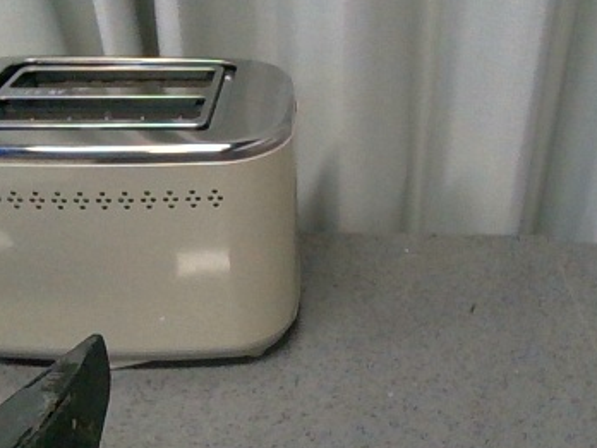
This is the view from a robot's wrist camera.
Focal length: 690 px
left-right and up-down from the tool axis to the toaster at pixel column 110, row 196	left: 13.3 centimetres / down: 13.1 centimetres
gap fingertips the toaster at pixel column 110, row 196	33.3 centimetres
